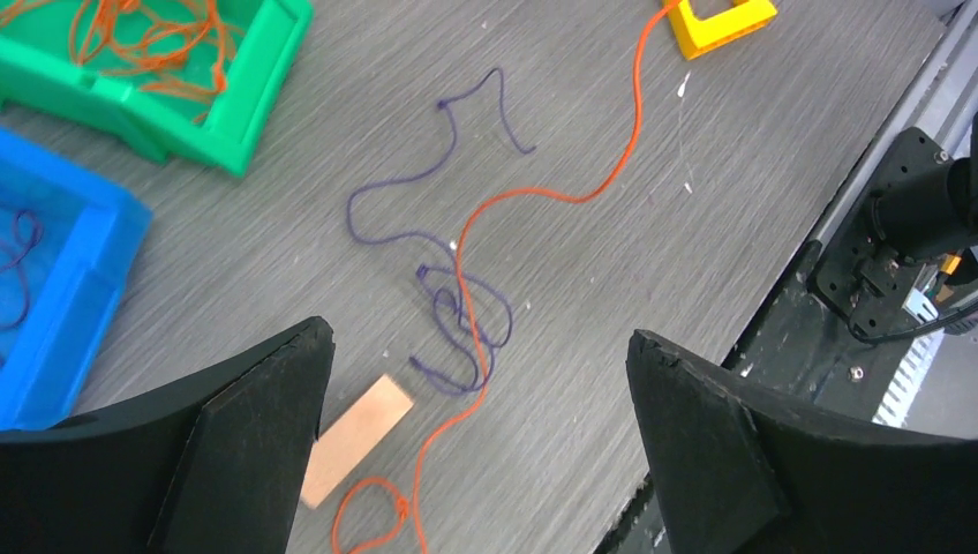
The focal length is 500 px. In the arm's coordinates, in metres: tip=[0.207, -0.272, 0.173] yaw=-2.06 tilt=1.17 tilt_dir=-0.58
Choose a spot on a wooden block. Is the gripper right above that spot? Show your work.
Wooden block: pixel (347, 441)
Spot straight below the gripper: (428, 382)
Error right in the picture ≈ -0.043 m
Error up in the picture ≈ -0.033 m
Picture right, in the arm's axes = (cos(yaw), sin(yaw)) = (cos(-2.06), sin(-2.06)) = (-0.470, -0.883)
Picture up, in the arm's axes = (-sin(yaw), cos(yaw)) = (0.883, -0.470)
Move = error right × picture right + error up × picture up = -0.043 × (-0.470, -0.883) + (-0.033) × (0.883, -0.470) = (-0.009, 0.053) m
Target = tip + move = (0.207, -0.272) + (-0.009, 0.053) = (0.198, -0.219) m
Length of the move = √((-0.009)² + 0.053²) = 0.054 m
Lined up (within 0.02 m)? 0.054 ≥ 0.02, so no
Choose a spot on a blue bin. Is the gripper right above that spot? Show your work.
Blue bin: pixel (62, 202)
Spot straight below the gripper: (428, 382)
Error right in the picture ≈ -0.183 m
Error up in the picture ≈ 0.077 m
Picture right, in the arm's axes = (cos(yaw), sin(yaw)) = (cos(-2.06), sin(-2.06)) = (-0.470, -0.883)
Picture up, in the arm's axes = (-sin(yaw), cos(yaw)) = (0.883, -0.470)
Move = error right × picture right + error up × picture up = -0.183 × (-0.470, -0.883) + 0.077 × (0.883, -0.470) = (0.154, 0.125) m
Target = tip + move = (0.207, -0.272) + (0.154, 0.125) = (0.361, -0.147) m
Length of the move = √(0.154² + 0.125²) = 0.198 m
Lined up (within 0.02 m)? 0.198 ≥ 0.02, so no
